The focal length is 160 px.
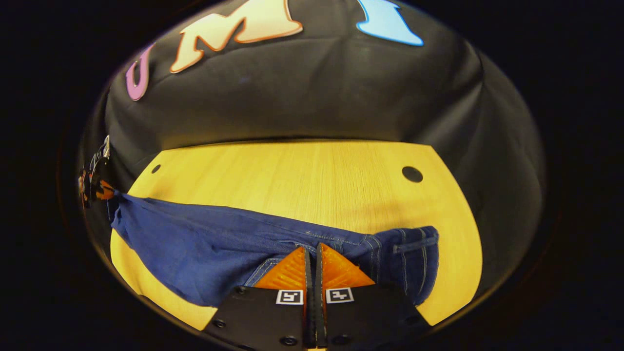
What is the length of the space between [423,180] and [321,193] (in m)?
0.245

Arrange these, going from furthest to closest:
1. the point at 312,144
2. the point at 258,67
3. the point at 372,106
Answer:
the point at 312,144 → the point at 372,106 → the point at 258,67

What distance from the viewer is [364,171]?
32.8 cm

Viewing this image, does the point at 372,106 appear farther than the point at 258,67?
Yes

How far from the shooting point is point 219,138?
0.400m

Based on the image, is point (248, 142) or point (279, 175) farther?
point (248, 142)

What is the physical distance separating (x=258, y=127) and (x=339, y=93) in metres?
0.231

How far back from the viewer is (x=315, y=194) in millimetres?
281

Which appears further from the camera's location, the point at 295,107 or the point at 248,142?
the point at 248,142

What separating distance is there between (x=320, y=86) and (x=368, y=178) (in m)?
0.257

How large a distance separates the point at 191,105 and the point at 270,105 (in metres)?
0.240

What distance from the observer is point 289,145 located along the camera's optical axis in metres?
0.412

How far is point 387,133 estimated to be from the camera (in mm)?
386

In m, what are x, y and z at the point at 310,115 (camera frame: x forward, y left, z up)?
(0.357, 0.003, 0.178)

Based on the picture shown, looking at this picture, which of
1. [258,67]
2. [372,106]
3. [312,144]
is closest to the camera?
[258,67]

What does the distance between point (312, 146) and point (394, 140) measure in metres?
0.244

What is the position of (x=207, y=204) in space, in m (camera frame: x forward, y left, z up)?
(0.260, 0.210, -0.055)

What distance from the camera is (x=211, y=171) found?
1.106ft

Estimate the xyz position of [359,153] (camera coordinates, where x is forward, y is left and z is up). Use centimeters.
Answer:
(37.5, -11.9, 7.5)

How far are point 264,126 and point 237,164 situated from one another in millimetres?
133

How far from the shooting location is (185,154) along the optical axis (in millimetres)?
409

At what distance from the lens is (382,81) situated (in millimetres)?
269

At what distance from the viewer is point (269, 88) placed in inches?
11.57
